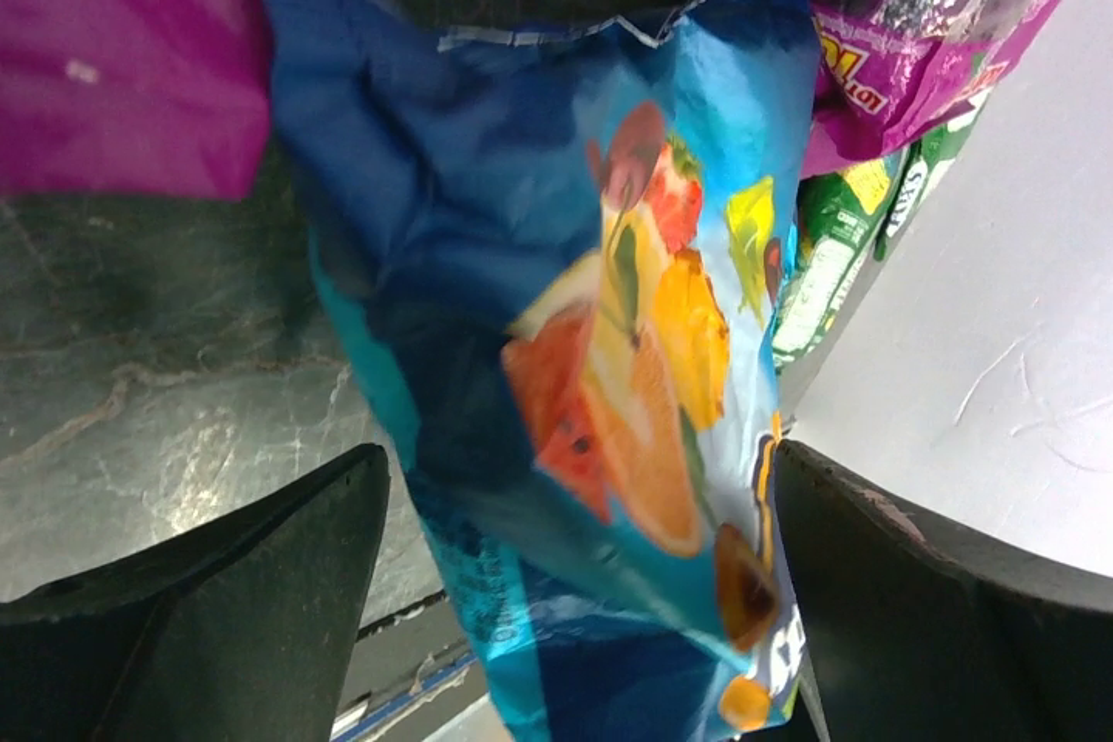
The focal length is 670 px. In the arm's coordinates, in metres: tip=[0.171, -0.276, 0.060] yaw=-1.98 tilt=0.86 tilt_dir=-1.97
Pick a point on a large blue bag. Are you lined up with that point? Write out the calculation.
Large blue bag: at (538, 234)
Where the gripper would land if lowered vertically: (576, 456)
Gap right in the image ≈ -0.002 m
Gap up in the image ≈ 0.061 m
Image right, in the arm's axes = (cos(yaw), sin(yaw)) = (cos(-1.98), sin(-1.98)) = (-0.398, -0.917)
Image up, in the arm's axes = (-sin(yaw), cos(yaw)) = (0.917, -0.398)
Move = gap right × image right + gap up × image up = -0.002 × (-0.398, -0.917) + 0.061 × (0.917, -0.398) = (0.057, -0.022) m
Goal = tip + move = (0.171, -0.276) + (0.057, -0.022) = (0.228, -0.298) m
Distance to move = √(0.057² + (-0.022)²) = 0.061 m
Lined up (within 0.02 m)? 0.061 ≥ 0.02, so no
